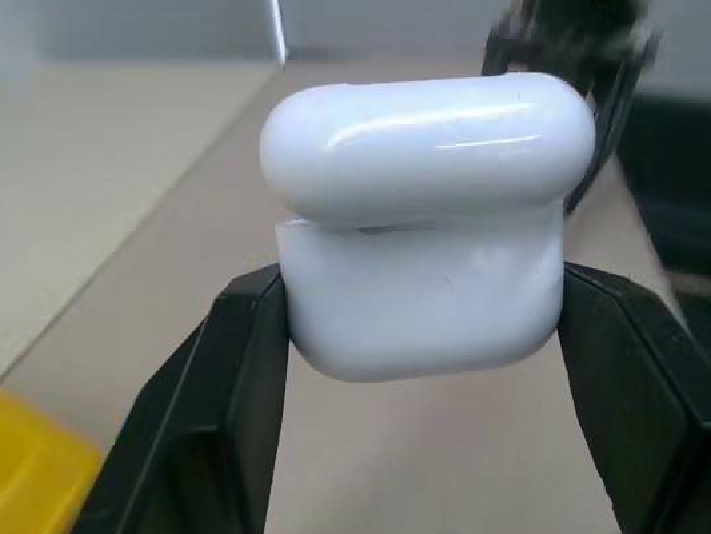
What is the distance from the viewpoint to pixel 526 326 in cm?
8.8

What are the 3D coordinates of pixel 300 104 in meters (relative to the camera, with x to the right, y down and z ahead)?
(-0.008, -0.024, 0.079)

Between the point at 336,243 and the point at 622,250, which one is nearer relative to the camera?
the point at 336,243

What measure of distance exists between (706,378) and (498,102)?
0.046m

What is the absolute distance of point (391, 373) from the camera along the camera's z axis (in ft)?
0.302

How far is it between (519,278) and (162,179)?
446 millimetres

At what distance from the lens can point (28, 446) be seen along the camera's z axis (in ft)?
0.662

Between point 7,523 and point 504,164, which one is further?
point 7,523

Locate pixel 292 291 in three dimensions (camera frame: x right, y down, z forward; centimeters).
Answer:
(-1.1, 0.4, 9.3)

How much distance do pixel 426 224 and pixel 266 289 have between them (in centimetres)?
2.8

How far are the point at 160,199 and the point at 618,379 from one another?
0.435 metres

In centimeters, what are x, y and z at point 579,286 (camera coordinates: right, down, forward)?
(3.8, 0.3, 8.8)

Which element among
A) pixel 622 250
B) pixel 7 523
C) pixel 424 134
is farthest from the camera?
pixel 622 250

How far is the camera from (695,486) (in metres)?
0.061

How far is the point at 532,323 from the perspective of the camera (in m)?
0.088

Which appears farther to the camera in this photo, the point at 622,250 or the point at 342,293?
the point at 622,250

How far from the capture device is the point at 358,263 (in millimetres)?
87

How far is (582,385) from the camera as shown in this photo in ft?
0.280

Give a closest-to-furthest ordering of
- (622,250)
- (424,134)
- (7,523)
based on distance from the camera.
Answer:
(424,134) → (7,523) → (622,250)

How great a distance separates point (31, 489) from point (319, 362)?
169 millimetres

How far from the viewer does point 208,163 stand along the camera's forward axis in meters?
0.504

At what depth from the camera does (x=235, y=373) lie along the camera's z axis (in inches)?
2.60

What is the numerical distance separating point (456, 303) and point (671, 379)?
0.034 metres
